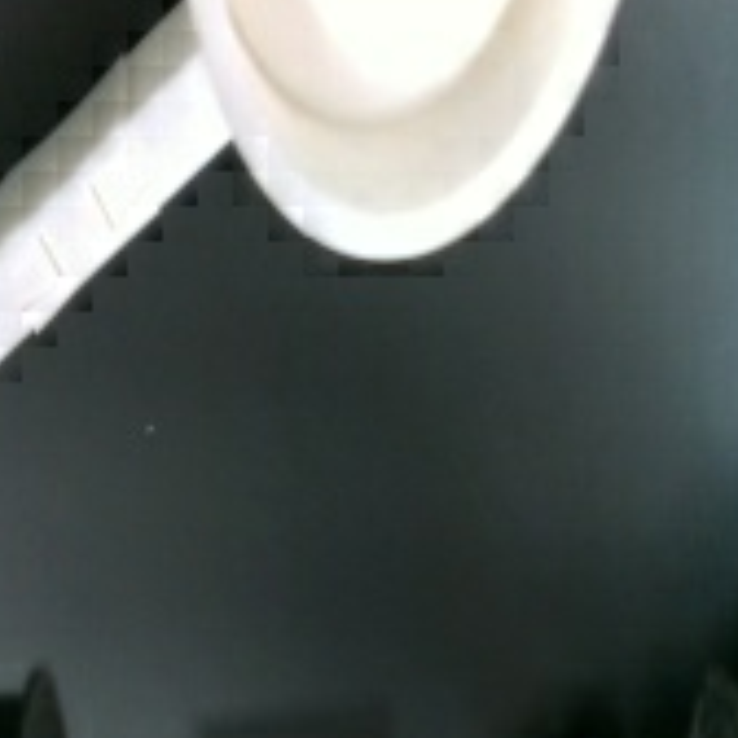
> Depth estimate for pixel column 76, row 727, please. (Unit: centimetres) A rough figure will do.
35 centimetres
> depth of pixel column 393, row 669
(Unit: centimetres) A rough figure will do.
39 centimetres
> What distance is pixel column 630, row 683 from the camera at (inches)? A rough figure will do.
18 inches
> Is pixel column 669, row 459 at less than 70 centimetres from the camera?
yes
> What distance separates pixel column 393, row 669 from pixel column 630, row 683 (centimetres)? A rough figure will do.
16 centimetres
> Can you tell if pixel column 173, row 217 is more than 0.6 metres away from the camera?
no
